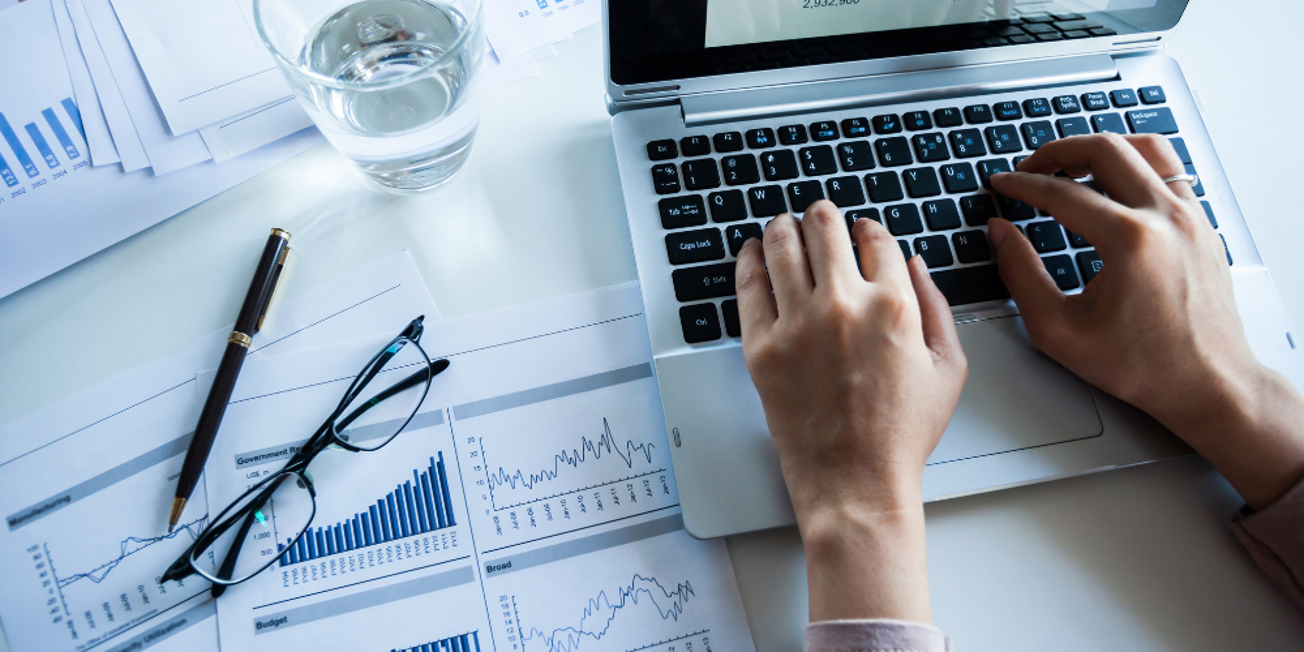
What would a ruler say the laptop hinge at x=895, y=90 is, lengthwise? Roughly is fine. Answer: Approximately 22 centimeters.
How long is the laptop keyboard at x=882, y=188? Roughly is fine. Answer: Approximately 25 centimeters.
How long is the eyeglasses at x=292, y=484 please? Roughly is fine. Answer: Approximately 15 centimeters.
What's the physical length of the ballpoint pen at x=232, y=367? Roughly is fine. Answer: Approximately 14 centimeters.
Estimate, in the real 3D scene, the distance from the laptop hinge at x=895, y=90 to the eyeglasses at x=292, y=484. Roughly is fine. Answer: Approximately 34 centimeters.
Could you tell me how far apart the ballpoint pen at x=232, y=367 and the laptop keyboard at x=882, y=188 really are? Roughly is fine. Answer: Approximately 31 centimeters.
